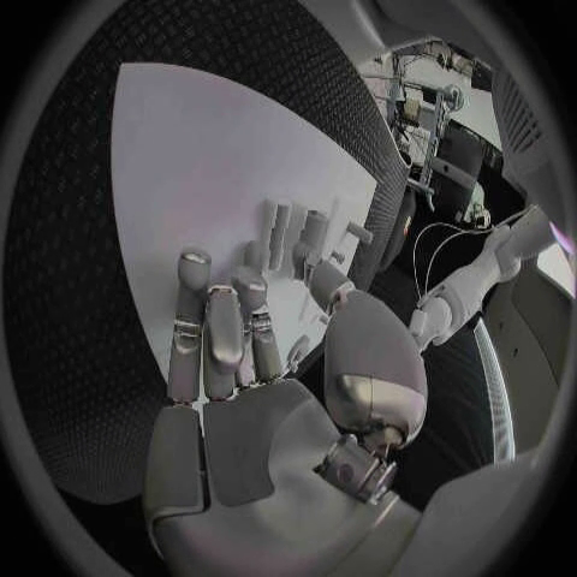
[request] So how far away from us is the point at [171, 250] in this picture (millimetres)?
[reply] 93
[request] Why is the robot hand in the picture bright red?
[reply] The robot hand isn't bright red; it is grey with metallic parts.
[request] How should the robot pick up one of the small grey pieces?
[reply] Pinch it gently between thumb and fingertips
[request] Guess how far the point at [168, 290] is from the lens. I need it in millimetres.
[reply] 103
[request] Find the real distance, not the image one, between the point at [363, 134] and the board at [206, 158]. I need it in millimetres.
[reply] 231
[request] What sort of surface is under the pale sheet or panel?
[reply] A dark, textured surface
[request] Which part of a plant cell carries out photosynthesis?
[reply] The chloroplast
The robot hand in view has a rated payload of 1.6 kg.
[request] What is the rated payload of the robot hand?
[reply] 1.6 kg
